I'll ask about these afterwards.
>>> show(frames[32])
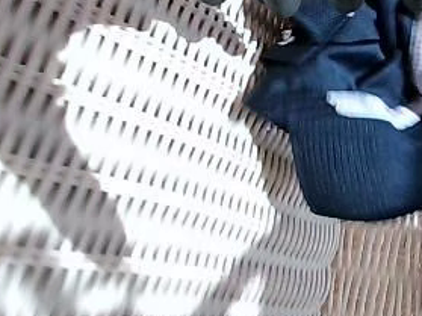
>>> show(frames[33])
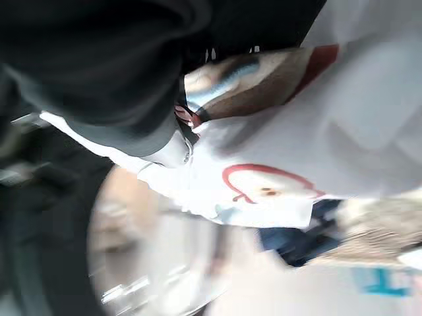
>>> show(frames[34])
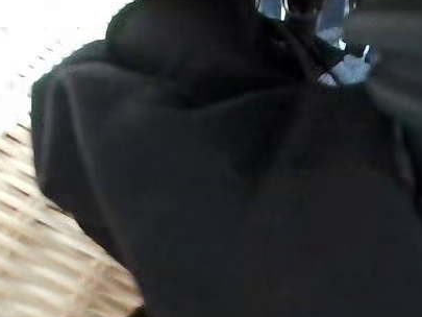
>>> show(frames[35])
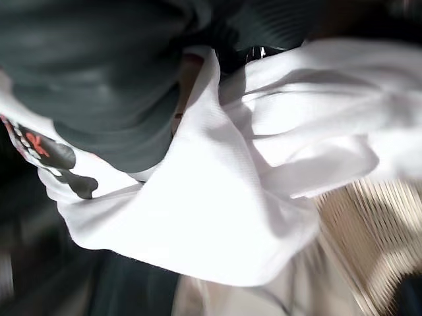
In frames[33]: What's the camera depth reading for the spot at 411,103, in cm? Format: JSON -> {"answer_cm": 8.1}
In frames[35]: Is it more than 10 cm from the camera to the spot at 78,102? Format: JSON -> {"answer": false}
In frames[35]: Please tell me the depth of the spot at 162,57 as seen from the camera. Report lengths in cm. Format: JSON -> {"answer_cm": 6.2}
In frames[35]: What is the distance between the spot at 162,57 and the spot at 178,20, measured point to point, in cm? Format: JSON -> {"answer_cm": 1.0}
